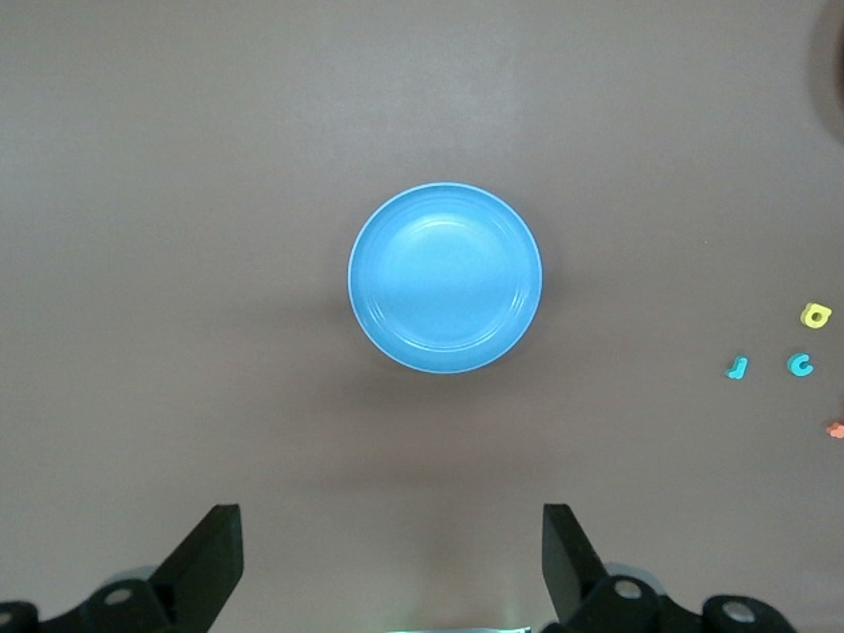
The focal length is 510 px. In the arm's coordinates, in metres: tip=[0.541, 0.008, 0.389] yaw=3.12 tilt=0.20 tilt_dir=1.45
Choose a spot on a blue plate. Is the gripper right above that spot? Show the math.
Blue plate: at (443, 263)
Where the gripper would land: (423, 276)
Error right in the image ≈ 0.022 m
Error up in the image ≈ 0.013 m
Image right, in the arm's axes = (cos(yaw), sin(yaw)) = (cos(3.12), sin(3.12)) = (-1.000, 0.022)
Image up, in the arm's axes = (-sin(yaw), cos(yaw)) = (-0.022, -1.000)
Move = error right × image right + error up × image up = 0.022 × (-1.000, 0.022) + 0.013 × (-0.022, -1.000) = (-0.022, -0.013) m
Target = tip + move = (0.541, 0.008) + (-0.022, -0.013) = (0.519, -0.005) m
Distance to move = √((-0.022)² + (-0.013)²) = 0.026 m
Lined up (within 0.02 m)? 0.026 ≥ 0.02, so no
